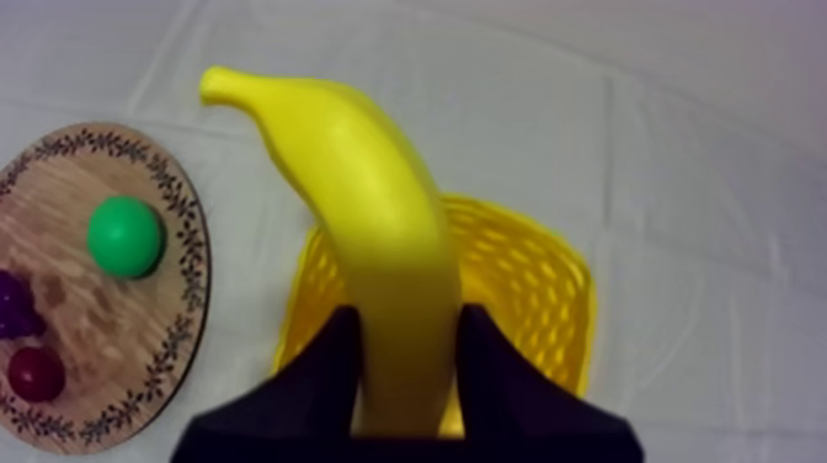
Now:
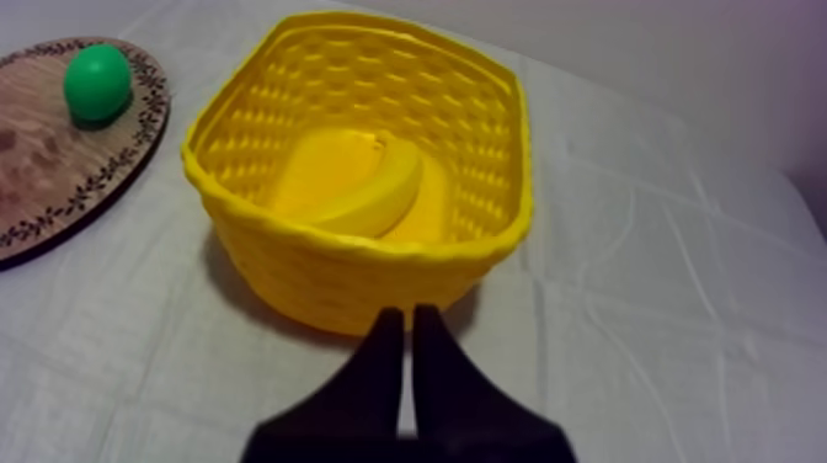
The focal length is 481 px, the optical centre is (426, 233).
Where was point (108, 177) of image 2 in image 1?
[173, 356]
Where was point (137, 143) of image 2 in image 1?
[188, 308]
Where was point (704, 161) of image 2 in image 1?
[788, 203]
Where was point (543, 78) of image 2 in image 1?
[629, 103]
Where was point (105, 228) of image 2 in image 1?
[186, 405]
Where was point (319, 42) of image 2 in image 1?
hidden
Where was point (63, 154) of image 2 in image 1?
[118, 313]
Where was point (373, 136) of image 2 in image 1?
hidden
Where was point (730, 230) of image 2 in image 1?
[790, 304]
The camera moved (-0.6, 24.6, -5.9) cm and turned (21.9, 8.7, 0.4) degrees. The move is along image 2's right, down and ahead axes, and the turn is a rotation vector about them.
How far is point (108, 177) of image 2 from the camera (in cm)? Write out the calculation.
In image 1: (173, 356)
Lens distortion: too large to triangulate
Depth by eye ≈ 29.4 cm
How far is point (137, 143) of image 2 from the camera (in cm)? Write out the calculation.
In image 1: (188, 308)
Lens distortion: too large to triangulate
Depth by eye ≈ 32.0 cm
